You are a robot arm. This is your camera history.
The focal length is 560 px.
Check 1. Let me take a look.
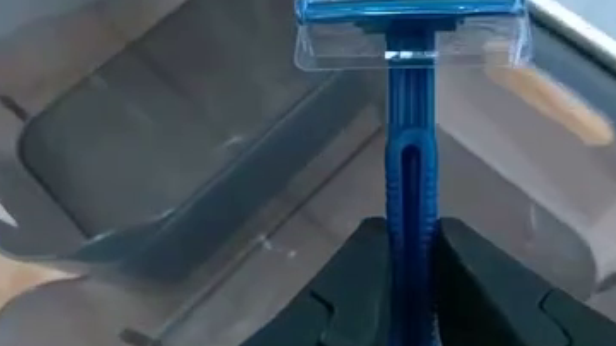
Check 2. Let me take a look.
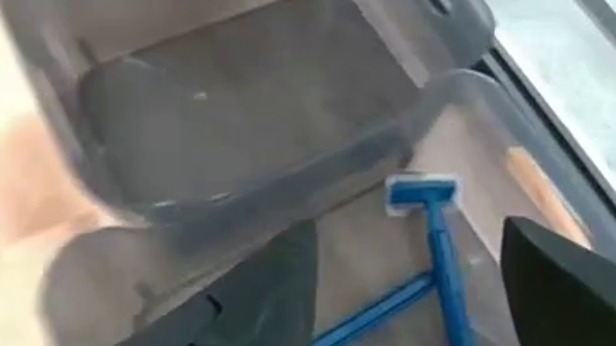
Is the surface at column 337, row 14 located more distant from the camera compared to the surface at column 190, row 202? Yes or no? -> Yes
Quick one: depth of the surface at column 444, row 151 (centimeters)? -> From the viewpoint of this photo, the surface at column 444, row 151 is 31 centimetres away.
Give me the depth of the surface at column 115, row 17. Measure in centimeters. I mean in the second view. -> The surface at column 115, row 17 is at a depth of 30 centimetres.
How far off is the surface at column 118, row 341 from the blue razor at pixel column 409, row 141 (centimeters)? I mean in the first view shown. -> Measured in 3D, the distance from the blue razor at pixel column 409, row 141 to the surface at column 118, row 341 is 19 centimetres.
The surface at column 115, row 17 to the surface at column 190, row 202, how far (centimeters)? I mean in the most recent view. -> The segment joining the surface at column 115, row 17 and the surface at column 190, row 202 has a length of 14 centimetres.
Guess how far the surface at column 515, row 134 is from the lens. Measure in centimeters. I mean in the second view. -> Measured from the camera, the surface at column 515, row 134 is 25 centimetres away.
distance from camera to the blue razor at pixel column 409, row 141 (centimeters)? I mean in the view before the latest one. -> The distance between the camera and the blue razor at pixel column 409, row 141 comes out to 10 centimetres.
